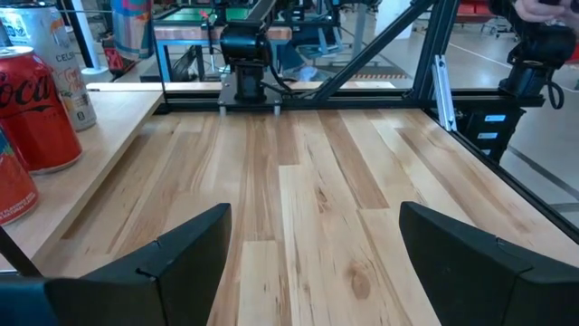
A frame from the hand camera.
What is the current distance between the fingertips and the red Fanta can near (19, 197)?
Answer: 295 millimetres
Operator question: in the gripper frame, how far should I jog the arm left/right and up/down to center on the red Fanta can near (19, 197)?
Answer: 254 millimetres to the left; 61 millimetres down
